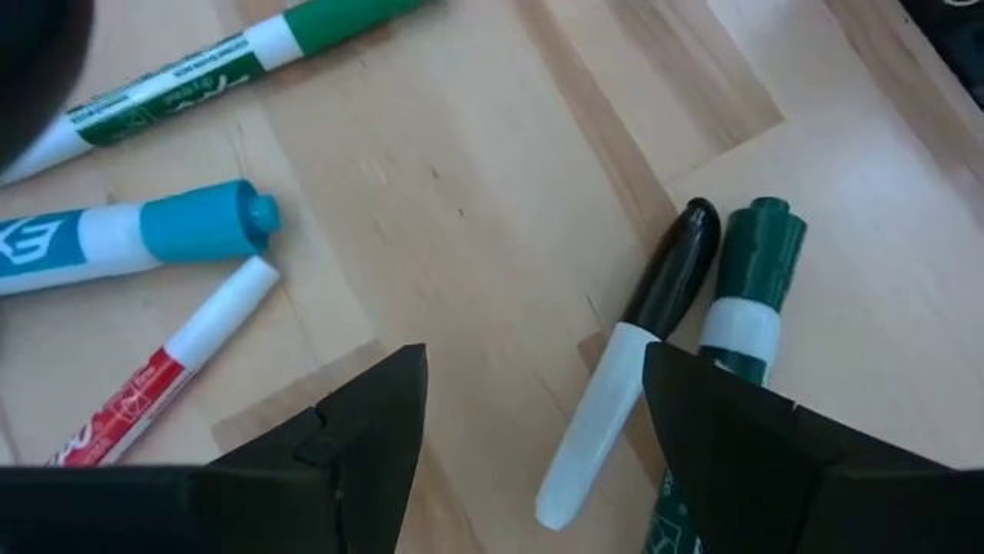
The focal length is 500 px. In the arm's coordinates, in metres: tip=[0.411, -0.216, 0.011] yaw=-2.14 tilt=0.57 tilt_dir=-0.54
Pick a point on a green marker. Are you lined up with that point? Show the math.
Green marker: pixel (737, 330)
Going straight down, the gripper lands at: (536, 372)
Gap right in the picture ≈ 0.046 m
Gap up in the picture ≈ 0.009 m
Picture right, in the arm's axes = (cos(yaw), sin(yaw)) = (cos(-2.14), sin(-2.14)) = (-0.539, -0.842)
Picture up, in the arm's axes = (-sin(yaw), cos(yaw)) = (0.842, -0.539)
Move = gap right × picture right + gap up × picture up = 0.046 × (-0.539, -0.842) + 0.009 × (0.842, -0.539) = (-0.017, -0.044) m
Target = tip + move = (0.411, -0.216) + (-0.017, -0.044) = (0.394, -0.260) m
Distance to move = √((-0.017)² + (-0.044)²) = 0.047 m
Lined up (within 0.02 m)? 0.047 ≥ 0.02, so no
